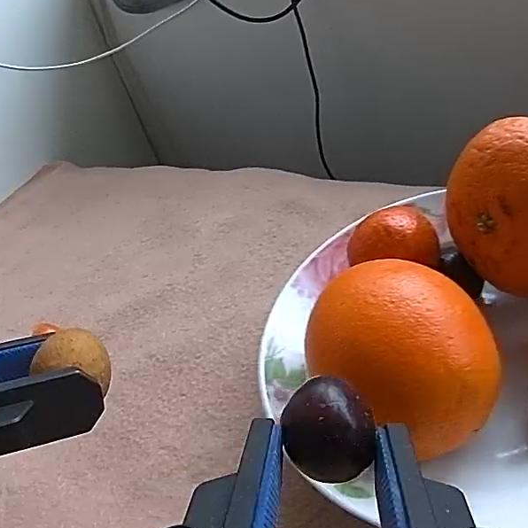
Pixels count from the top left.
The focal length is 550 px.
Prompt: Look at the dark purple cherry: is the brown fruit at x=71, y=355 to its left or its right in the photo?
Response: left

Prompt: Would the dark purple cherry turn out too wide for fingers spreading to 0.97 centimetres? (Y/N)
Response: Y

